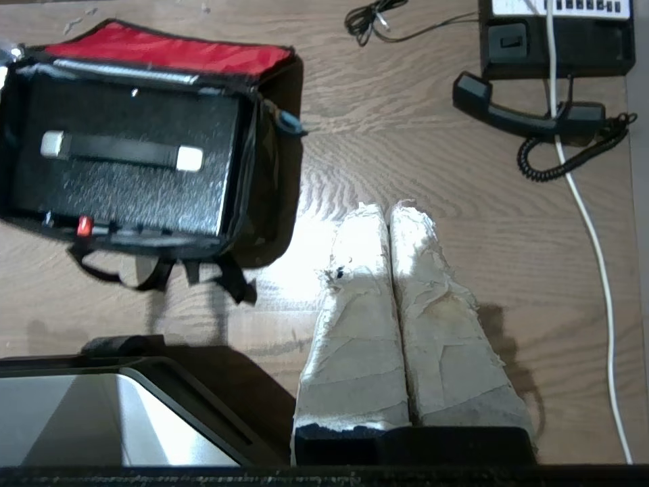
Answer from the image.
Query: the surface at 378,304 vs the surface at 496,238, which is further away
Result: The surface at 496,238.
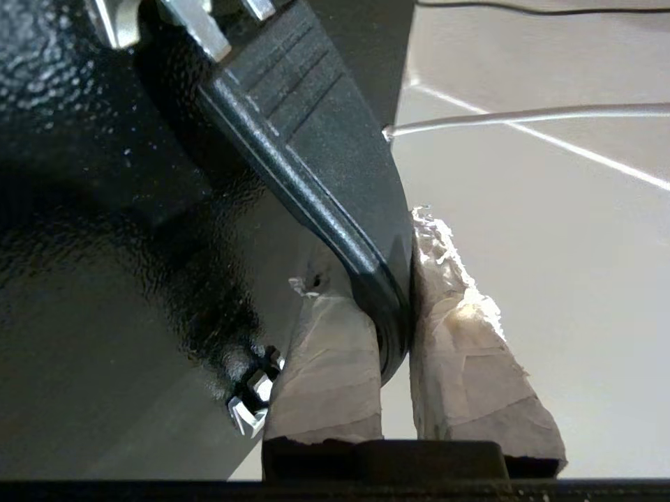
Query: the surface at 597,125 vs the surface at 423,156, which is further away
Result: The surface at 423,156.
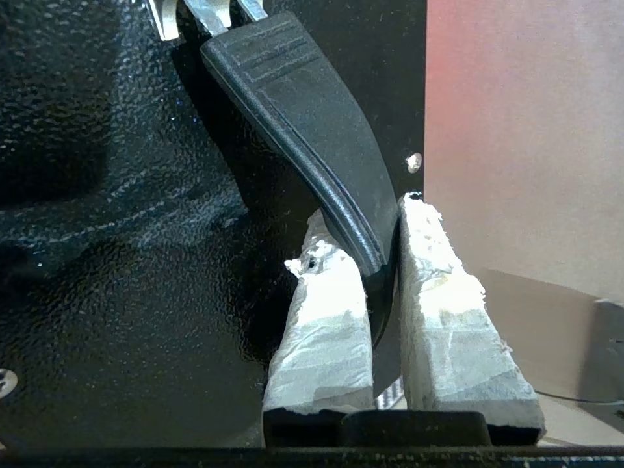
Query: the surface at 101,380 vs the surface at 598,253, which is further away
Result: The surface at 598,253.
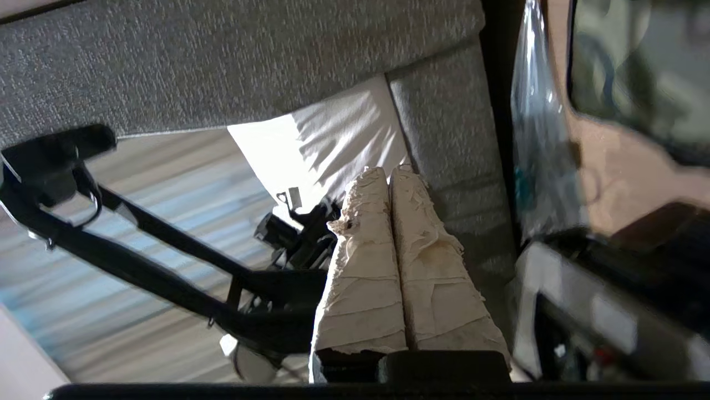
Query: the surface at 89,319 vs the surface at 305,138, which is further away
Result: The surface at 89,319.
